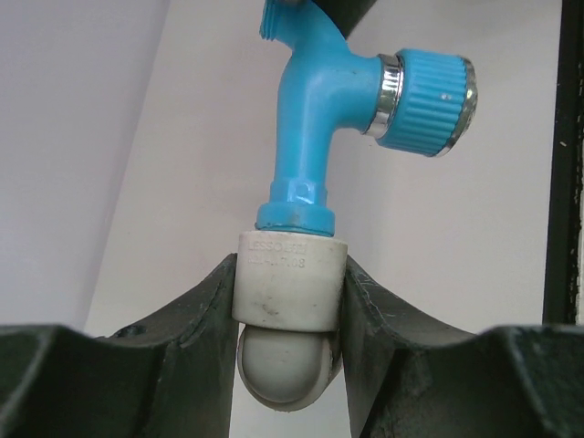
Between the surface at <264, 147> and the faucet seen at <315, 119>, which is nearer the lens?
Answer:
the faucet seen at <315, 119>
What is the distance between the camera and the small white-grey pipe fitting seen at <290, 283>?
Answer:
about 10.8 centimetres
How far from the camera would you say the surface at <57, 285> is?
Answer:
about 63.2 centimetres
Is the surface at <455, 150> nearer the camera than the surface at <224, 393>, or is it the reverse?
Answer:
the surface at <224, 393>
please estimate depth for the surface at <349, 353>
Answer:
about 12.0 centimetres
How far is the surface at <203, 287> from me, looking through this camera?
Answer:
about 10.6 centimetres
what is distance of the surface at <26, 264> to the camera
Answer:
about 59.3 centimetres
